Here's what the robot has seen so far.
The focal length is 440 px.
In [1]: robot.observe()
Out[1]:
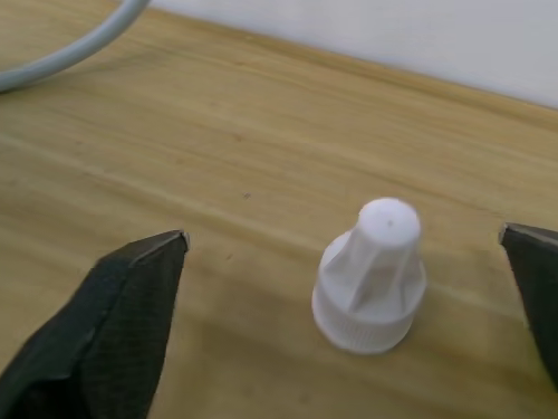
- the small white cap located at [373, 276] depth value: 9 cm
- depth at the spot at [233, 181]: 14 cm
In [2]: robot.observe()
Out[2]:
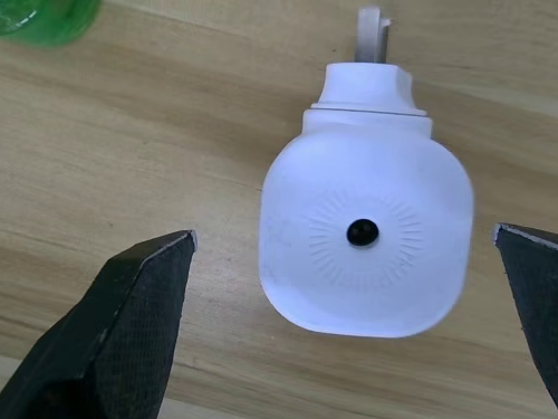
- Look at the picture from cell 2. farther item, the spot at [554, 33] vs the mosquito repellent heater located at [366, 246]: the spot at [554, 33]
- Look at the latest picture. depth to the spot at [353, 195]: 10 cm
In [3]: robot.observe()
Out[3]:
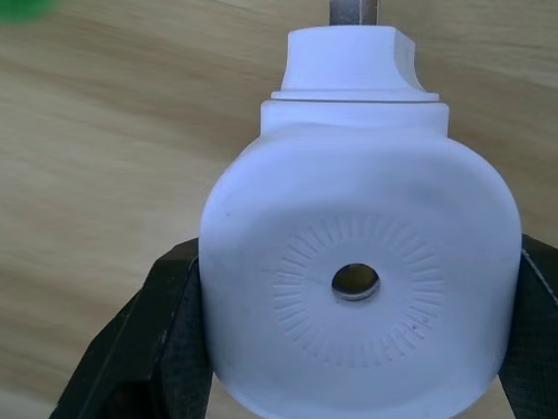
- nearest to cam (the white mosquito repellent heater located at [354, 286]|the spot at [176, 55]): the white mosquito repellent heater located at [354, 286]
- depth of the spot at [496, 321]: 8 cm
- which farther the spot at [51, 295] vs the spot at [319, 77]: the spot at [51, 295]
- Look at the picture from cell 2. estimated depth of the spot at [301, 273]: 11 cm
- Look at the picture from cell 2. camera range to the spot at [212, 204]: 16 cm
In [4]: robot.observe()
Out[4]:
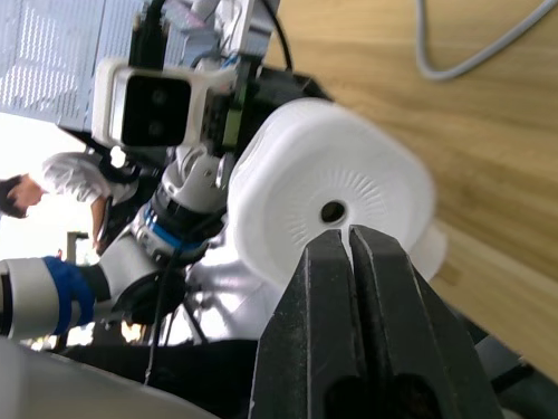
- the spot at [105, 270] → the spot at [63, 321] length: 6 cm
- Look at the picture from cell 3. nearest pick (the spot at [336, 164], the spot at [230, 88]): the spot at [336, 164]
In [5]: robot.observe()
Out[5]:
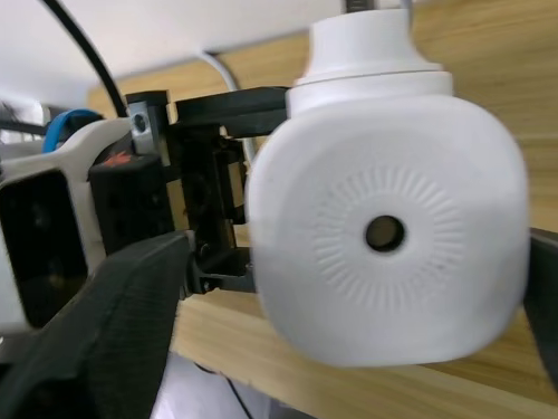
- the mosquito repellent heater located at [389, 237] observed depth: 9 cm
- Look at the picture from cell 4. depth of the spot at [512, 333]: 28 cm
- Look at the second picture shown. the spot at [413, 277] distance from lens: 10 cm
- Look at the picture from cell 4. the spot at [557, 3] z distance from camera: 27 cm
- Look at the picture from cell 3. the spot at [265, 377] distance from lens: 8 cm
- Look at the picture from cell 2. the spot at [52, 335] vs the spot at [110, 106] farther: the spot at [110, 106]
